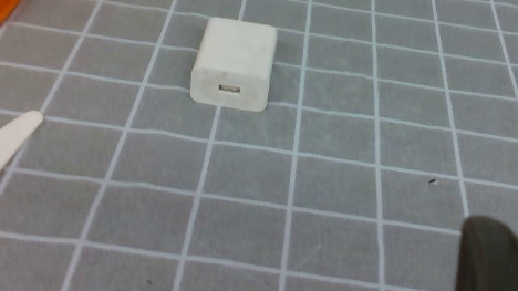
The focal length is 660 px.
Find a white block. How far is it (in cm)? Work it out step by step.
Pixel: (234, 64)
Edges: (226, 106), (239, 20)
Span in the image = √((239 − 226)² + (106 − 20)²) = 87 px
Real span ≈ 5.6 cm
Distance from the camera = focal length × real span ÷ span in the image = 660 × 5.6 ÷ 87 = 42.5 cm
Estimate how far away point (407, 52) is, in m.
0.464
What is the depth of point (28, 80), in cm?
40.0
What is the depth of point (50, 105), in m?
0.387
